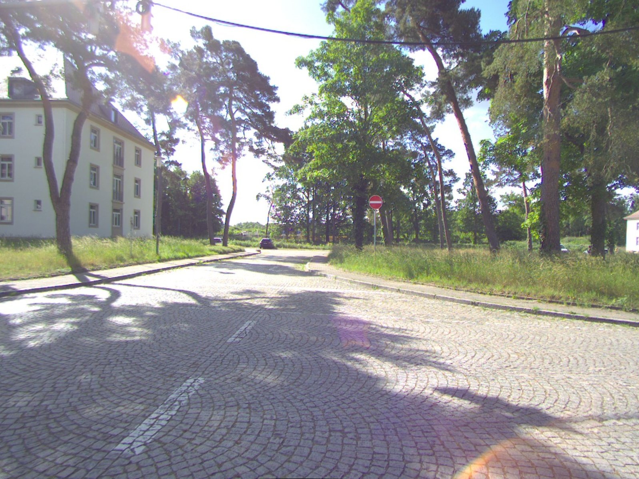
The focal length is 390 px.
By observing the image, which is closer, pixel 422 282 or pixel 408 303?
pixel 408 303

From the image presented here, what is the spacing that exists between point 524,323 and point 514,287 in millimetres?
4113

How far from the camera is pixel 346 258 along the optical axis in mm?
20160

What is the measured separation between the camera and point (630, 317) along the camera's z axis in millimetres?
8636

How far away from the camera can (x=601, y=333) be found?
271 inches

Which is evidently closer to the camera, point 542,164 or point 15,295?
point 15,295

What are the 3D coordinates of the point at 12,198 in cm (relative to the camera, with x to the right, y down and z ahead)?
(-2604, -337, 3233)

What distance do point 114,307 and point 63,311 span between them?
0.87 m

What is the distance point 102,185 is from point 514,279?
3821 centimetres

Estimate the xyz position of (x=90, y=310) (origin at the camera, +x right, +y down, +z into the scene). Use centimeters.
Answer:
(-413, 122, 689)

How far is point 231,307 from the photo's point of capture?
310 inches

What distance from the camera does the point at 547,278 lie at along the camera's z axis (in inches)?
443

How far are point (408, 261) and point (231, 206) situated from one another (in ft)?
88.3

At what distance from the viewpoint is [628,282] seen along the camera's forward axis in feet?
33.8

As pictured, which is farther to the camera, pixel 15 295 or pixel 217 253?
pixel 217 253

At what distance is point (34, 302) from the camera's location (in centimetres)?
771

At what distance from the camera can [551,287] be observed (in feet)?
35.8

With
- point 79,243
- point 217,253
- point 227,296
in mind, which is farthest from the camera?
point 217,253

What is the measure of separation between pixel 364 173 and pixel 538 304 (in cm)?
1373

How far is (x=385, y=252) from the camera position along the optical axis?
16.4 metres

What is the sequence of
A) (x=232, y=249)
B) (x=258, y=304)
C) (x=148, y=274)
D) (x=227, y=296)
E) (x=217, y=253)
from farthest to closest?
(x=232, y=249), (x=217, y=253), (x=148, y=274), (x=227, y=296), (x=258, y=304)

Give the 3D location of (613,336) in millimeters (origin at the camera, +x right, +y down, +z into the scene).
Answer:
(4806, 1525, 6634)

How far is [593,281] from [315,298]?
7.35 meters
